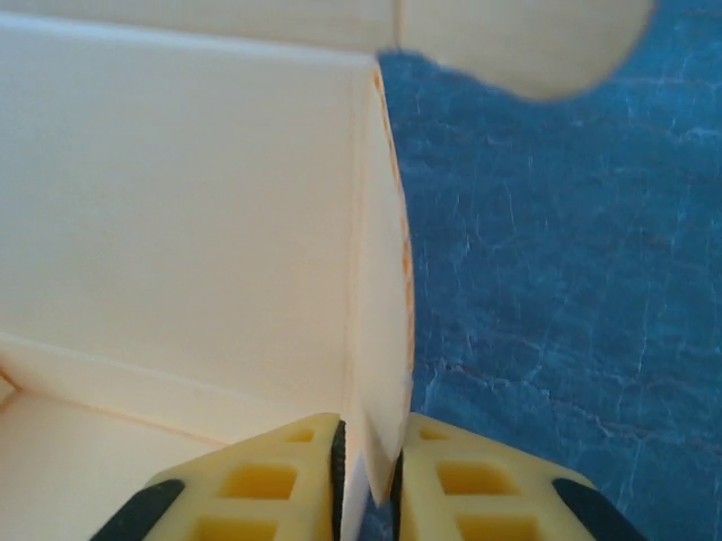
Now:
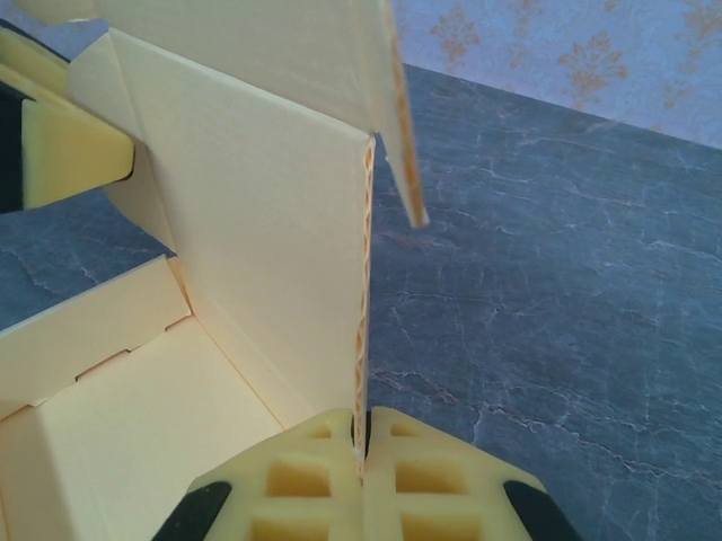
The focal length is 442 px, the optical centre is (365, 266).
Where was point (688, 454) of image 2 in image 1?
[686, 412]
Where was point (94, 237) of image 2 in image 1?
hidden
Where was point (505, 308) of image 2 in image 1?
[481, 240]
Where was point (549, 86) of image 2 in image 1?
out of view
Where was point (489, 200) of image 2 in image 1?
[477, 103]
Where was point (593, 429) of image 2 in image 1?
[568, 386]
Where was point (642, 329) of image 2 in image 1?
[651, 253]
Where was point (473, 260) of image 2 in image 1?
[448, 184]
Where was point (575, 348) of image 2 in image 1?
[560, 285]
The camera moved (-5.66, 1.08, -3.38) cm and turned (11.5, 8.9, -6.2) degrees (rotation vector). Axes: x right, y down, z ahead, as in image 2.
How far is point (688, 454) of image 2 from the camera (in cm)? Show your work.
Match in image 1: (686, 412)
Lens distortion: small
Without the rotation = (686, 412) rotated by (-11.5, -8.9, 6.2) degrees = (594, 531)
Disparity in x = 594 - 688 = -94 px
Pixels from centre = 594 - 365 = 229 px
Depth = (focal length · move right - pixels from centre · move ahead) / disparity = (442 · (-5.66) - 229 · (-3.38)) / (-94) = (-2501.72 - (-774.02)) / (-94) = -1727.7 / (-94) = 18.4 cm
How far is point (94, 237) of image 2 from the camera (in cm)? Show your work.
Match in image 1: hidden, so can't triangulate
Estimated depth ≈ 29.2 cm
